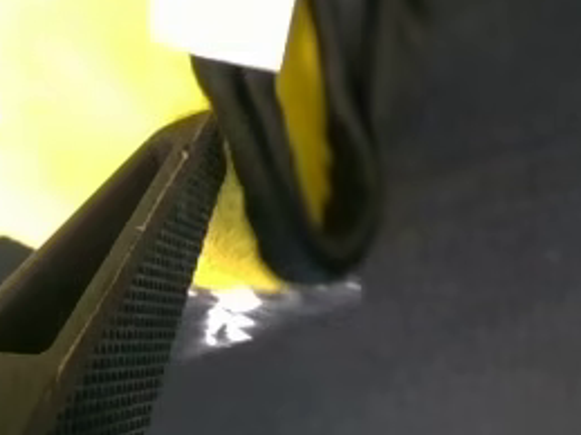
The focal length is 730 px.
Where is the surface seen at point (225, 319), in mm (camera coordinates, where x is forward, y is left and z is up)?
(198, 16, -27)

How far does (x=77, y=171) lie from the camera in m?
0.168

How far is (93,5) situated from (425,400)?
15.2 cm

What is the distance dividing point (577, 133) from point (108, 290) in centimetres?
14.1

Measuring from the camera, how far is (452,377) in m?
0.226

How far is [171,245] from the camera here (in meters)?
0.108

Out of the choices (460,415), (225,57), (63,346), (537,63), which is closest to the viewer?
(63,346)

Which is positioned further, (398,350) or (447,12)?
(398,350)

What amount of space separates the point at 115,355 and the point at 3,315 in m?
0.013

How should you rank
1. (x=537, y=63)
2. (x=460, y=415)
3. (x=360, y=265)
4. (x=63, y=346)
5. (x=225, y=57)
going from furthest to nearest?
(x=460, y=415) > (x=360, y=265) > (x=537, y=63) > (x=225, y=57) > (x=63, y=346)

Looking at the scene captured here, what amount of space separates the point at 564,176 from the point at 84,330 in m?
0.148

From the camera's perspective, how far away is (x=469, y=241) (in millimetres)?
198

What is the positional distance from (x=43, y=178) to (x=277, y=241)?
5.3cm

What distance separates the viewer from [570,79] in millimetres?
176

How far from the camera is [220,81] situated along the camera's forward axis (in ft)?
0.493

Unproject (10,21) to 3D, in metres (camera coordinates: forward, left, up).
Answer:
(0.151, 0.053, 0.038)

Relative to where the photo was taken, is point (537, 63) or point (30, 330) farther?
point (537, 63)

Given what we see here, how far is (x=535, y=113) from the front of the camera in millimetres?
180

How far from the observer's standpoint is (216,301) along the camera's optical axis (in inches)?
7.64

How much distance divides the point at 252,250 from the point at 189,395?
2.16 inches

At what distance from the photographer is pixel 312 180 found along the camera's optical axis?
17.8cm

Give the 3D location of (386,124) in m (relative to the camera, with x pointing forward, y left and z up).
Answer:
(0.176, -0.024, 0.023)

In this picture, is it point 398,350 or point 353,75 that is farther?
point 398,350
